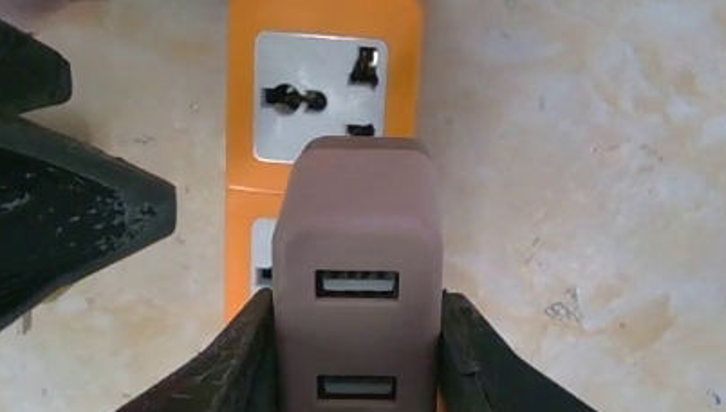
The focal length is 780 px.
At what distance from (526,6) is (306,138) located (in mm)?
73

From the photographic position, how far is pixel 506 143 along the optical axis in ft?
0.748

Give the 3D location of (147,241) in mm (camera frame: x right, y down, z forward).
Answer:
(-44, 7, 161)

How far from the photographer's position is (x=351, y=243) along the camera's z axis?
113 mm

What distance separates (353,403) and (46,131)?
7.0cm

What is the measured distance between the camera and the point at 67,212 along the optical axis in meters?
0.144

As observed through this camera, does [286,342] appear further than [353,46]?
No

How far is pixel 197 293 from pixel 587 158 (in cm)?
12.9

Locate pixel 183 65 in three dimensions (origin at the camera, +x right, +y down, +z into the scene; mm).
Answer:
(-53, -41, 231)

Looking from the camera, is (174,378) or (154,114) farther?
(154,114)

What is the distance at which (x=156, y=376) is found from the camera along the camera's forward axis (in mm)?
265

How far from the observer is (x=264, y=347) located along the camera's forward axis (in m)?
0.115

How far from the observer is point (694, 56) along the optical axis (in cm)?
21.5

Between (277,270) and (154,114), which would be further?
(154,114)

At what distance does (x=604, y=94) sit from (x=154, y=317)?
6.18 inches

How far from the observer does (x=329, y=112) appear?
199 mm

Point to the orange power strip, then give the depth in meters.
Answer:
(318, 96), 0.198 meters

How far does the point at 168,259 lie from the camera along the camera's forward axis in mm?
251
